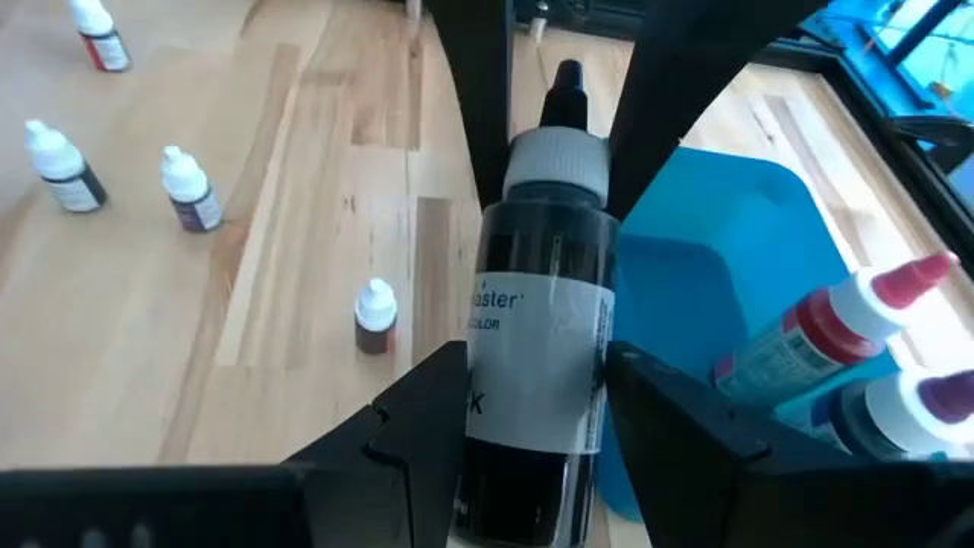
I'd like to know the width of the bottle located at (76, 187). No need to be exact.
2 cm
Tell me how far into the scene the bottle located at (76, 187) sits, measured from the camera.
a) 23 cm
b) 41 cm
a)
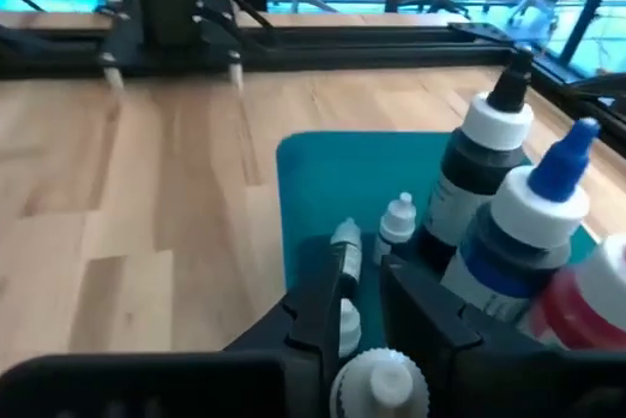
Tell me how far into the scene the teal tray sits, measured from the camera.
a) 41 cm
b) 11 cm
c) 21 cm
c)
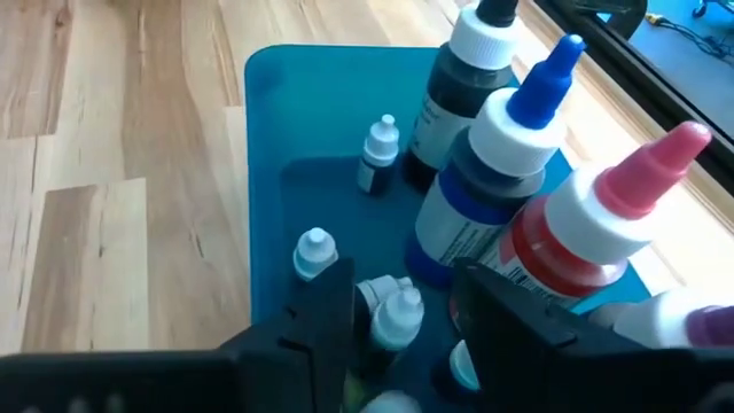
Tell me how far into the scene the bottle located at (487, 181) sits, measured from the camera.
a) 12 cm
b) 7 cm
a)
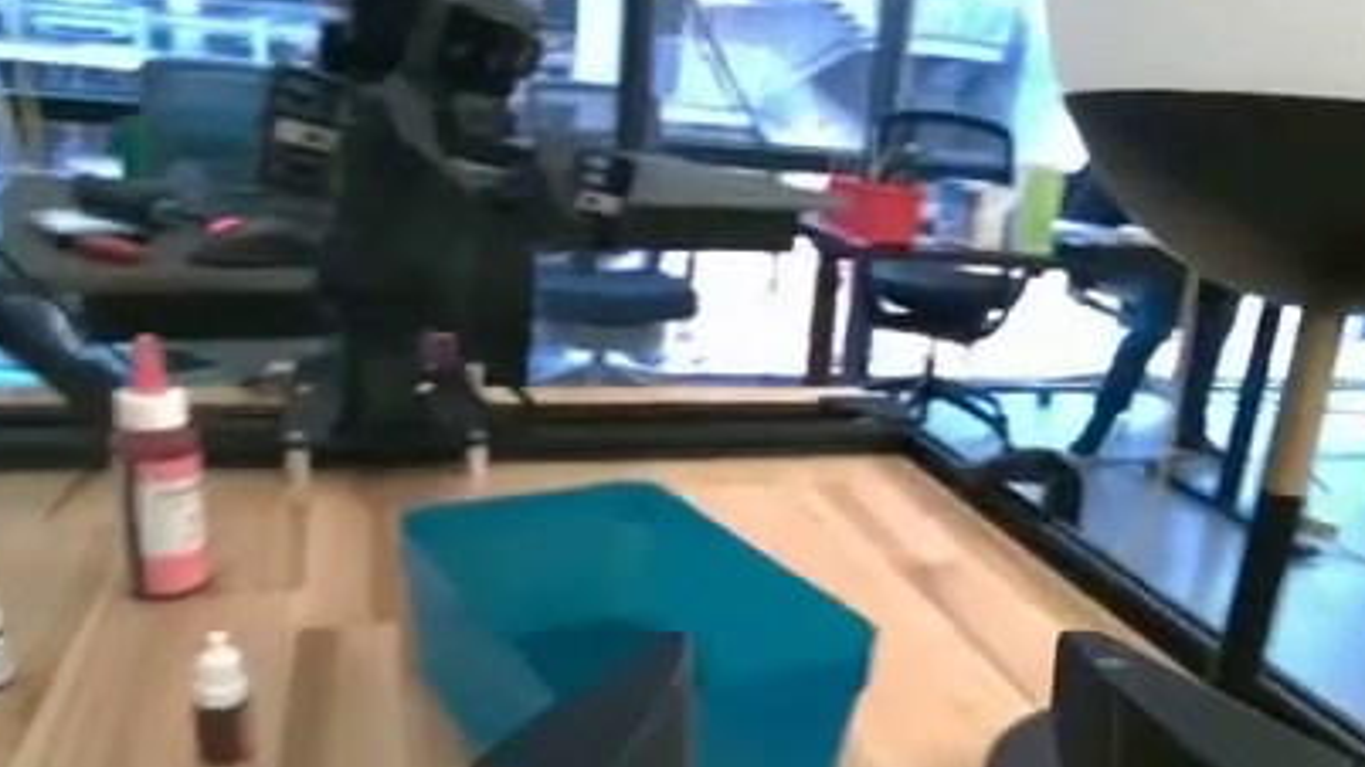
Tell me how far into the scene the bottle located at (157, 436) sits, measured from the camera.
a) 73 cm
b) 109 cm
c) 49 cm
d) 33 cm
c)
